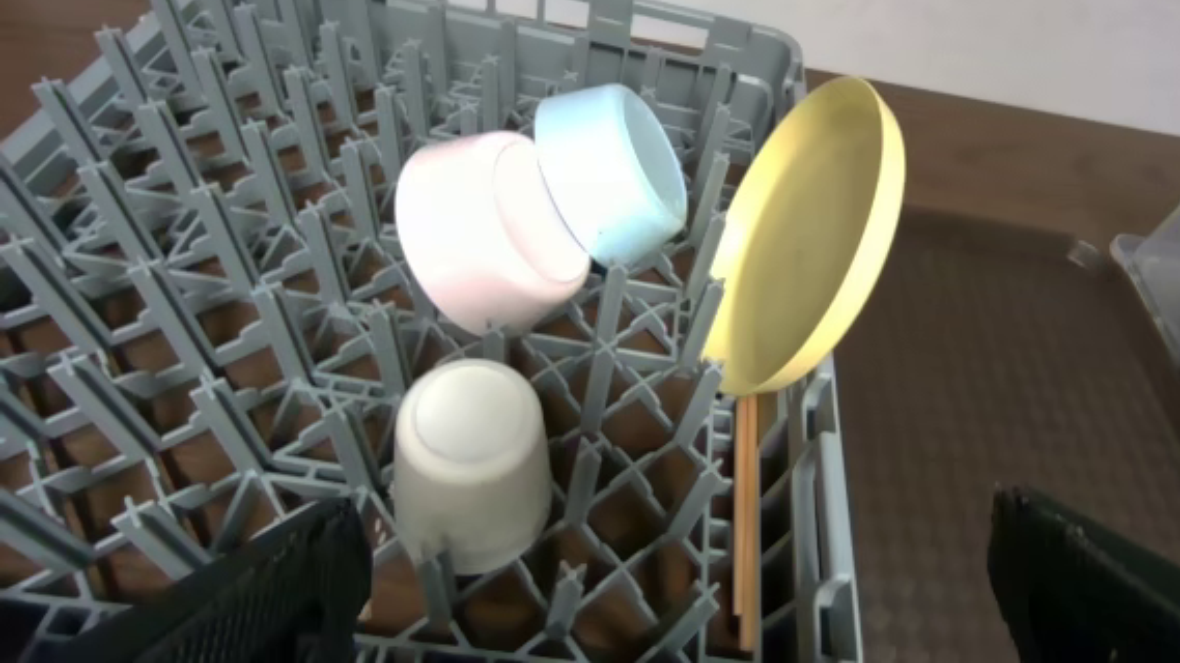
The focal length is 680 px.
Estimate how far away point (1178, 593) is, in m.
0.062
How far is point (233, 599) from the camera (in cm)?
6.9
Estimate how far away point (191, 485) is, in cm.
33.5
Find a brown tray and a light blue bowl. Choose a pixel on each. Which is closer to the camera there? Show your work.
Brown tray: at (1010, 386), depth ≈ 47.8 cm
Light blue bowl: at (610, 166), depth ≈ 37.0 cm
Comparison: 37.0 < 47.8
Closer: light blue bowl
